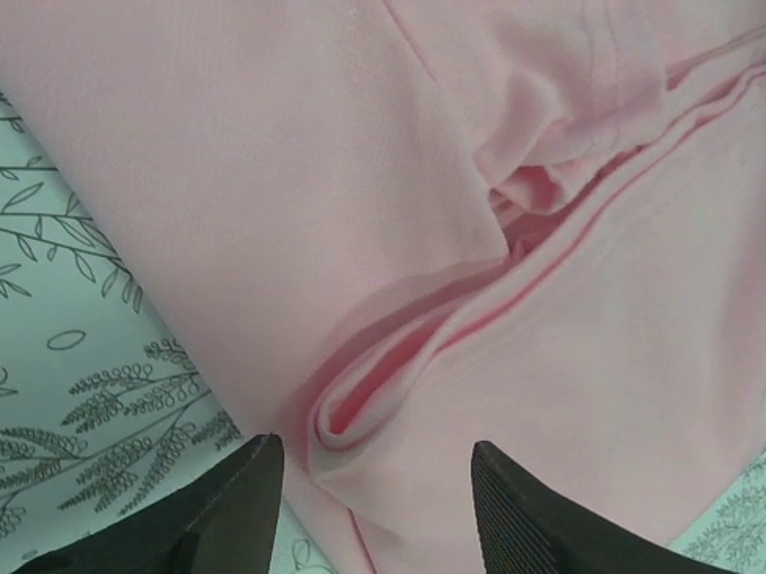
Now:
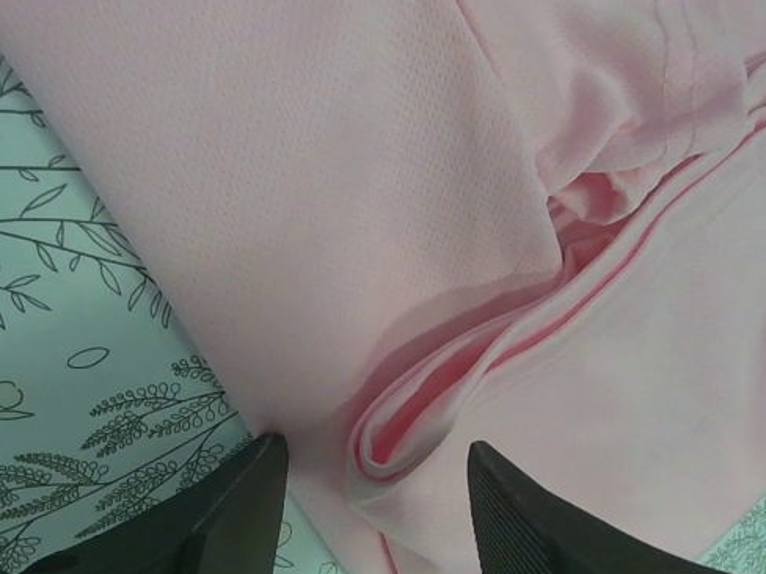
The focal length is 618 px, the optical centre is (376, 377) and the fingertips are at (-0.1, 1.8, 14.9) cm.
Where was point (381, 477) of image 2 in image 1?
[339, 448]
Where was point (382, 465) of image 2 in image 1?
[339, 436]
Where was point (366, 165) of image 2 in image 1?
[316, 163]
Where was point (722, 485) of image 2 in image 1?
[692, 470]
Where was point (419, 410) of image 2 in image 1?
[375, 386]
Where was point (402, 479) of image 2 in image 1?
[361, 452]
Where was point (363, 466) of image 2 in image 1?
[322, 438]
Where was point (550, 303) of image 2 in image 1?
[497, 288]
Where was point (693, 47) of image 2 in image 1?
[615, 50]
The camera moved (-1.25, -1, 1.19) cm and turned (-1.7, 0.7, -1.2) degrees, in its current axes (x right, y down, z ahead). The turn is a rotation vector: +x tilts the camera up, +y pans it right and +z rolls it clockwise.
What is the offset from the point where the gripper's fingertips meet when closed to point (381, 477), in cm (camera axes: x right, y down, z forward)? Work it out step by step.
Match in image 1: (339, 448)
Lens distortion: small
With the camera's turn undone = (339, 448) rotated by (1.7, -0.7, 1.2) degrees = (330, 429)
Shift in x = 330 - 381 = -51 px
Pixels from centre = 330 - 376 = -46 px
Depth = (focal length * move right - pixels from centre * move ahead) / shift = (618 * (-1.25) - (-46) * 1.19) / (-51) = (-772.5 - (-54.74)) / (-51) = -717.76 / (-51) = 14.1 cm
Right of the camera = (x - centre x) * depth / focal length = (381 - 376) * 14.1 / 618 = 0.1 cm
Down from the camera = (y - centre y) * depth / focal length = (477 - 377) * 14.1 / 618 = 2.3 cm
From the fingertips = (right, down, depth) - fingertips = (0.1, 2.3, 14.1) - (-0.1, 1.8, 14.9) = (0.2, 0.5, -0.8) cm
Between the fingers? yes
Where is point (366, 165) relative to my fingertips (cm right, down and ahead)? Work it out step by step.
Match in image 1: (316, 163)
Lens distortion: small
With the camera's turn undone = (316, 163) rotated by (1.7, -0.7, 1.2) degrees = (312, 141)
Shift in x = 312 - 366 = -54 px
Pixels from centre = 312 - 376 = -64 px
Depth = (focal length * move right - pixels from centre * move ahead) / shift = (618 * (-1.25) - (-64) * 1.19) / (-54) = (-772.5 - (-76.16)) / (-54) = -696.34 / (-54) = 12.9 cm
Right of the camera = (x - centre x) * depth / focal length = (366 - 376) * 12.9 / 618 = -0.2 cm
Down from the camera = (y - centre y) * depth / focal length = (165 - 377) * 12.9 / 618 = -4.4 cm
From the fingertips = (right, down, depth) - fingertips = (-0.2, -4.4, 12.9) - (-0.1, 1.8, 14.9) = (-0.1, -6.2, -2.0) cm
Between the fingers? no
